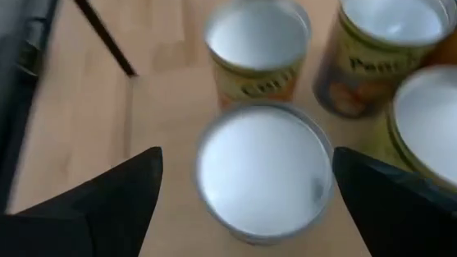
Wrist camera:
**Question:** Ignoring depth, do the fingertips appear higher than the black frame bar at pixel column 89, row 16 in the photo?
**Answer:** No.

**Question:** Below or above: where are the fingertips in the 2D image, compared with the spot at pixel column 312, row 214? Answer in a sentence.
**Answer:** The fingertips appear above the spot at pixel column 312, row 214 in the 2D image.

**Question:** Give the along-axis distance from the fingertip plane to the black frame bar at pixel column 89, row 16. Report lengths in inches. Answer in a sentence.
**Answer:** The black frame bar at pixel column 89, row 16 is 4.9 in ahead.

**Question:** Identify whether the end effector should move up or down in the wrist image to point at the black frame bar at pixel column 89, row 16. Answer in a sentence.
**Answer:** The answer is up.

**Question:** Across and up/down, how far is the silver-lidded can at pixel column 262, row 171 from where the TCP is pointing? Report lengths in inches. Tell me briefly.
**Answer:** Just 0.3 in to the right and 0.7 in down.

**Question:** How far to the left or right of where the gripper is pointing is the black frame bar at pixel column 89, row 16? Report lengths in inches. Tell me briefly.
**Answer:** About 4.7 in to the left, I think.

